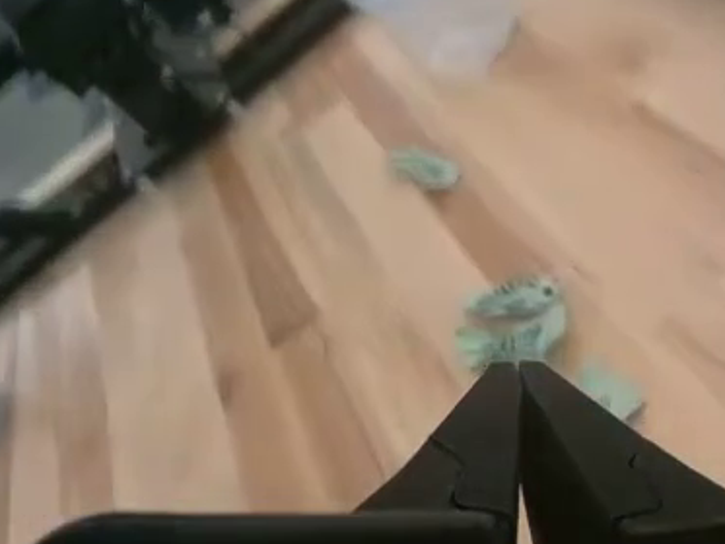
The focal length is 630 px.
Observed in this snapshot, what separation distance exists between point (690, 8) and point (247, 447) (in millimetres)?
367

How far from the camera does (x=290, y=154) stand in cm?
51.3

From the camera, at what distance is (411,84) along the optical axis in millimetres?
473

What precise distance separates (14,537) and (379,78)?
40.8cm

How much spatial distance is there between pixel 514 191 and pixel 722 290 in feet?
0.440

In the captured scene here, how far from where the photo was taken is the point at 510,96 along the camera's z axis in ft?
1.327

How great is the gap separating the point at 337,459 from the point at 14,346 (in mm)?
389

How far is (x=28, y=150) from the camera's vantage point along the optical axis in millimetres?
3455

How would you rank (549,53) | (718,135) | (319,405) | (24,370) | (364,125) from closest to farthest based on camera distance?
(718,135) < (319,405) < (549,53) < (364,125) < (24,370)

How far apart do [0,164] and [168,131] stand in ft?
10.921

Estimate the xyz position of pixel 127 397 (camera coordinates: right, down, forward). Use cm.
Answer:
(-15.9, 8.6, 46.1)

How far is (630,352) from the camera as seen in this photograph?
0.875ft

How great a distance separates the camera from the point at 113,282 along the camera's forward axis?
1.833 ft

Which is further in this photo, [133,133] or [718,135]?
[133,133]

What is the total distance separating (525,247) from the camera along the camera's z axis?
0.331 m

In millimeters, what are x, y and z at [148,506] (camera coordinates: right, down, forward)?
(-123, 138, 390)

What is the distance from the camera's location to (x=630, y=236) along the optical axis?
297mm

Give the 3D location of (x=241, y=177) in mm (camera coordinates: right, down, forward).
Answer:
(-95, -77, 534)

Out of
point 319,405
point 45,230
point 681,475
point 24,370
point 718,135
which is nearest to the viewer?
point 681,475

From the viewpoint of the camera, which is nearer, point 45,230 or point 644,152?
point 644,152

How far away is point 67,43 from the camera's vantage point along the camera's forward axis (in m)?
0.533

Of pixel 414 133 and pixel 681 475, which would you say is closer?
pixel 681 475

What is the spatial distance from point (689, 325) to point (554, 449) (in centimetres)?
21.7
